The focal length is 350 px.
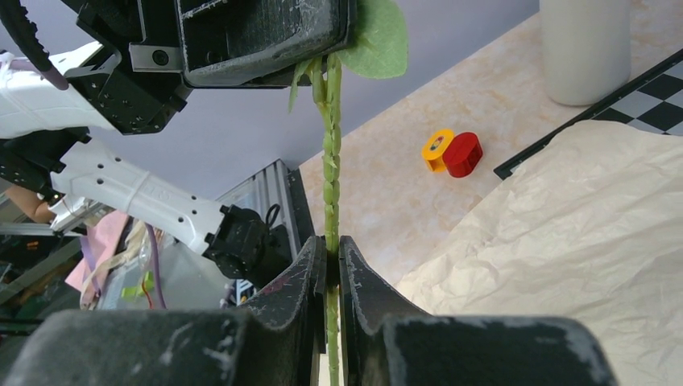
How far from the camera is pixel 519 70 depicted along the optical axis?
585mm

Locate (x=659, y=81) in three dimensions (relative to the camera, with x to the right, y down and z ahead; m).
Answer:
(0.387, -0.139, 0.419)

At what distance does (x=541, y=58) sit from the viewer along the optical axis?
1.886ft

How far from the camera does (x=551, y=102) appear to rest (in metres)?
0.509

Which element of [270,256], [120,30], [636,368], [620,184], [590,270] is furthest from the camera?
[270,256]

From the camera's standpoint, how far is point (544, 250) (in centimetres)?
36.4

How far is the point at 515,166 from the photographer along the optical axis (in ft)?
1.477

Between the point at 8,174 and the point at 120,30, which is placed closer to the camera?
the point at 120,30

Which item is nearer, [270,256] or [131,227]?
[270,256]

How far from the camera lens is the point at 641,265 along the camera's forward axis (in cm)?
29.2

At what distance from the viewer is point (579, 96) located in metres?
0.462

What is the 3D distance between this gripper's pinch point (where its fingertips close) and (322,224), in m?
0.458

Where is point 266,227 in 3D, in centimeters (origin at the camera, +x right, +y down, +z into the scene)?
(-11.3, 4.9, 52.1)

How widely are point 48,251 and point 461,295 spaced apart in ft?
9.918

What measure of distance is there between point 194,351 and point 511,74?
671 millimetres

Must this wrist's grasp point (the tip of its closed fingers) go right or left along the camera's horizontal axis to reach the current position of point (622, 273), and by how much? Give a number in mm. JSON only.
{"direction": "right", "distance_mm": 248}

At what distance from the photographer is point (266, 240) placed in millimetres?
524

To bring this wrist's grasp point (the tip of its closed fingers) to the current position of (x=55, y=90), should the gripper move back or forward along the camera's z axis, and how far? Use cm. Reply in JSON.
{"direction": "forward", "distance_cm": 13.5}

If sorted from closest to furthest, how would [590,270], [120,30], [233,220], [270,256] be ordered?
[120,30], [590,270], [233,220], [270,256]

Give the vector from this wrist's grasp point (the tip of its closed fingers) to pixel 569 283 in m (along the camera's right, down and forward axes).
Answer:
(0.219, 0.063, 0.177)

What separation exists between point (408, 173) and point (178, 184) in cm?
52.2

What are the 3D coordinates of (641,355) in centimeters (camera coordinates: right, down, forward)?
(24.2, 12.9, 27.8)

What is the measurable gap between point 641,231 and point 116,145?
826mm

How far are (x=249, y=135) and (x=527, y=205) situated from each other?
1.826 ft

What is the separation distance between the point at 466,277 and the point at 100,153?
46.3 centimetres

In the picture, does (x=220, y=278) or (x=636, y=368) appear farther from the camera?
(x=220, y=278)

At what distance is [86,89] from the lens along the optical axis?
0.839 feet
